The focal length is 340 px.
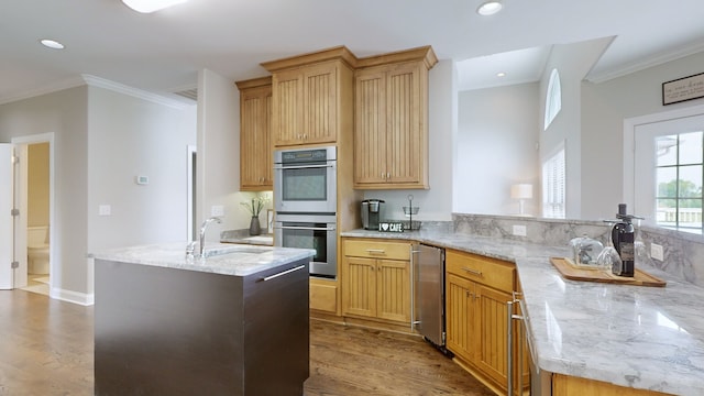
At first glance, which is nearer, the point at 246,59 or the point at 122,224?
the point at 246,59

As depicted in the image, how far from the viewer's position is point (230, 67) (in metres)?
3.57

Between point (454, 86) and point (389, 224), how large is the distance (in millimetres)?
1539

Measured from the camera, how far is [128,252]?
1947 mm

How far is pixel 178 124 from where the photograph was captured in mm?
4910

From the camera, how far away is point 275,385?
5.74 feet

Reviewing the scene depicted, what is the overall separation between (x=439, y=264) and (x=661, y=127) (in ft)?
9.31

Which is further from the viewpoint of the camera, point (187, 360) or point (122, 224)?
point (122, 224)

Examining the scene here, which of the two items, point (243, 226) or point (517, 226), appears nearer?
point (517, 226)

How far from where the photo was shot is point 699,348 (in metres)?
0.85

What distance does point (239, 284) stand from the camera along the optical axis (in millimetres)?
1576

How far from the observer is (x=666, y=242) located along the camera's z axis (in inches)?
63.7

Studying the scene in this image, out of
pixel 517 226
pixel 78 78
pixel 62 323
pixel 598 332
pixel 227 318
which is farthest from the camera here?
pixel 78 78

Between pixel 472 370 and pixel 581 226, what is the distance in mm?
1217

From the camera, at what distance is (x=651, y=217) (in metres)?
3.50

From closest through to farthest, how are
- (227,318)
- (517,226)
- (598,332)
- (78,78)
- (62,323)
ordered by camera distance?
1. (598,332)
2. (227,318)
3. (517,226)
4. (62,323)
5. (78,78)

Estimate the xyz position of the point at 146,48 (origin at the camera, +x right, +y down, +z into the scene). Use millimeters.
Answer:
(-1873, -1361, 3121)

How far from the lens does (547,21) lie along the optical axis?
8.50 ft

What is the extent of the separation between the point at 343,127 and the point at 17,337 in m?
3.37

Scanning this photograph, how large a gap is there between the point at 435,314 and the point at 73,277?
13.5ft

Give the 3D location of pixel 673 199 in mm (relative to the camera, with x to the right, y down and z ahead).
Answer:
(3198, 16, 3398)

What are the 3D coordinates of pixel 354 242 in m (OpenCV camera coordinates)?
(0.03, 0.41, 3.16)

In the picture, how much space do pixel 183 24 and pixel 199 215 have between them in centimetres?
179
